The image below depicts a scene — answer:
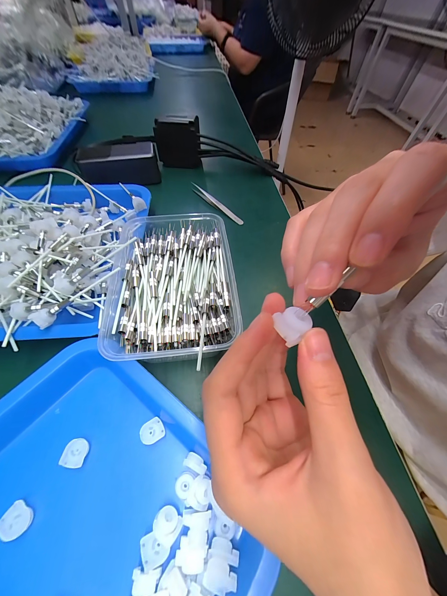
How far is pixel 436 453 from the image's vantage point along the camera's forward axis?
10.44 inches

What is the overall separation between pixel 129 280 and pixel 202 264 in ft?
0.252

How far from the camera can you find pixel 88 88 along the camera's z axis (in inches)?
26.42

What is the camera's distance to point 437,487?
0.868 feet

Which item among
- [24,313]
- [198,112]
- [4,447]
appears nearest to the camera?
[4,447]

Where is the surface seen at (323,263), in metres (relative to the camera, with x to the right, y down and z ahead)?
(0.041, -0.014, 0.087)

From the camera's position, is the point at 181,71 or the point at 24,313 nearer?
the point at 24,313

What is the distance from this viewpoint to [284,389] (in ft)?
0.431

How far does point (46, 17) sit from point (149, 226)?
130.1 cm

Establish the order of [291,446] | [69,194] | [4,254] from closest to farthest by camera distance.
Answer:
[291,446] → [4,254] → [69,194]

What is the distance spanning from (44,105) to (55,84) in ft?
0.965

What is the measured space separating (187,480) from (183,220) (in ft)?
0.814

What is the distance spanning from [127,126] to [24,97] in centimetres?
45.8

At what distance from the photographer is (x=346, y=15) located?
2.612ft

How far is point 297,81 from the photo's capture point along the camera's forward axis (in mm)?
742

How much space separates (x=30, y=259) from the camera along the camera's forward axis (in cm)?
22.1

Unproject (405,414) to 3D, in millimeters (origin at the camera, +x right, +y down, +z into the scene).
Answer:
(263, 168, 308)

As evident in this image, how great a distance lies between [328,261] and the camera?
86 millimetres

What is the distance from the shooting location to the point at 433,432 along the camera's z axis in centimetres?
27.5

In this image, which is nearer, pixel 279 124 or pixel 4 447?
pixel 4 447

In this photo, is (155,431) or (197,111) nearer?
(155,431)

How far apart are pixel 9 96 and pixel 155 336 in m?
0.593

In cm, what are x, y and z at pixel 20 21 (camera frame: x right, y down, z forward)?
(-61.0, -83.1, 64.3)
